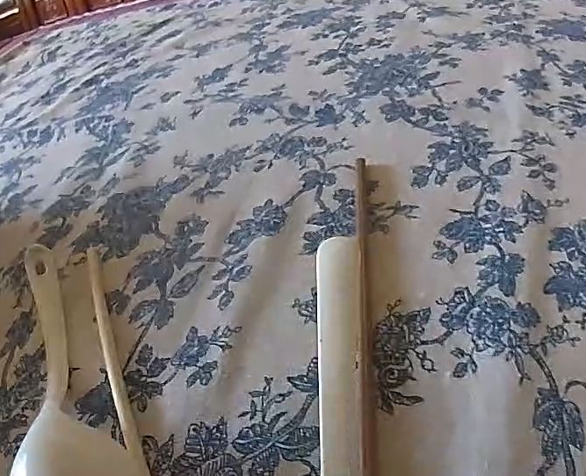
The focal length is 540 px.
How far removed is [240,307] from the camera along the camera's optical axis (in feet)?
0.696

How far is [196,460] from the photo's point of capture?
0.164 m

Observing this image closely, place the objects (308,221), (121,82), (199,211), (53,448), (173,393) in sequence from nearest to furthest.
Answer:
(53,448) → (173,393) → (308,221) → (199,211) → (121,82)

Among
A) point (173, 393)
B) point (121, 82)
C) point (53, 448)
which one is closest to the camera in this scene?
point (53, 448)

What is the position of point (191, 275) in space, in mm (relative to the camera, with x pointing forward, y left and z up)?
(235, 45, -15)

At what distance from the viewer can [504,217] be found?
0.226m

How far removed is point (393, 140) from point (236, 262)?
11.6cm

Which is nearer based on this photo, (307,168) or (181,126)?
(307,168)

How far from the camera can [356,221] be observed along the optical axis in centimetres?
23.7

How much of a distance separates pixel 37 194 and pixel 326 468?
29.4 cm

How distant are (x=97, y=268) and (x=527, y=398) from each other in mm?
198

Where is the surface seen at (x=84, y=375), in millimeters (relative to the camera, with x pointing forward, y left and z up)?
(204, 85, -52)

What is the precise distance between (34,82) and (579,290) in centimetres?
59.2

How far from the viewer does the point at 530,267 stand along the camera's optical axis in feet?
0.660

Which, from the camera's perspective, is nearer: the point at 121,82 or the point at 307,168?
the point at 307,168

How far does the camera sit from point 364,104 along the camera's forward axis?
324mm

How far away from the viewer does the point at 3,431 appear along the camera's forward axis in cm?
19.0

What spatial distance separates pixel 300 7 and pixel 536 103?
1.008 feet

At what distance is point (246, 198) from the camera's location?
27.2 cm

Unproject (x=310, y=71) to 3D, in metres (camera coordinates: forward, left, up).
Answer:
(0.386, -0.011, 0.124)

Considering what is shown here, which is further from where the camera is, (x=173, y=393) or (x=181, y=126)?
(x=181, y=126)

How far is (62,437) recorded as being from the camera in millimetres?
155

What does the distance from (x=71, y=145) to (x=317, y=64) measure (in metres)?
0.190
